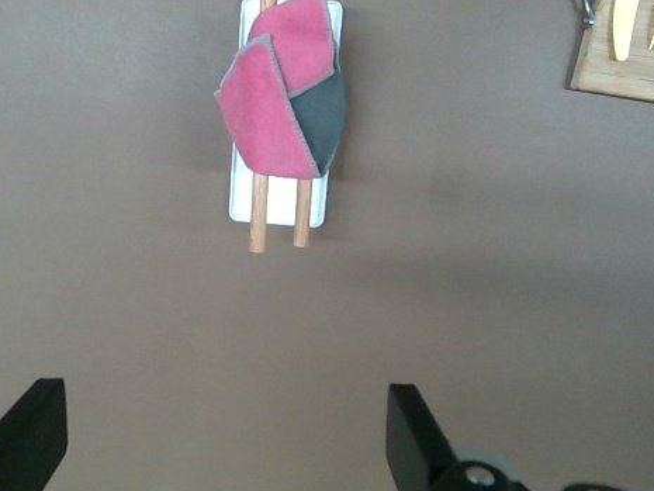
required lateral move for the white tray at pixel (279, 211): Right
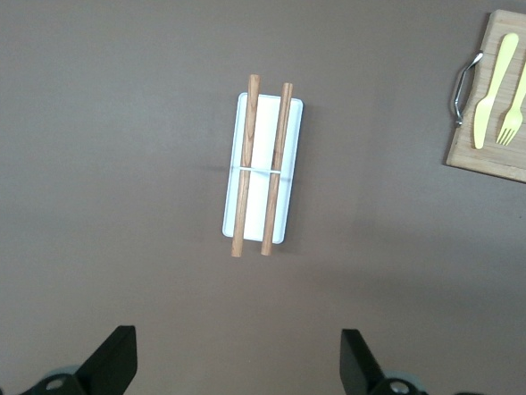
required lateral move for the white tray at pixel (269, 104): Right
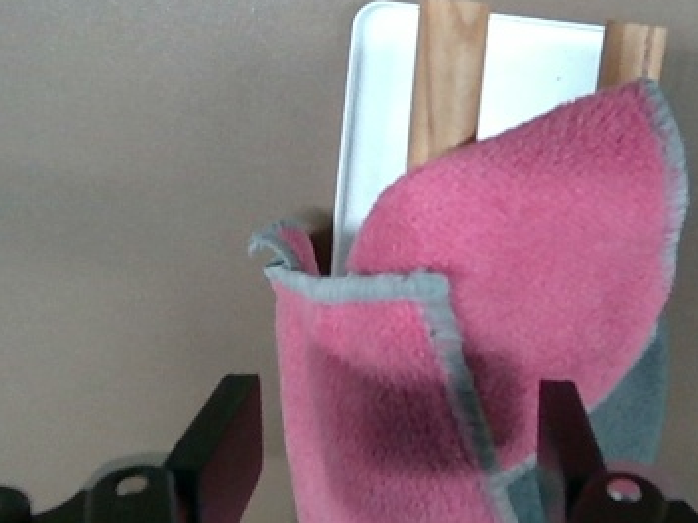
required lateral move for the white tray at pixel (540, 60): Right
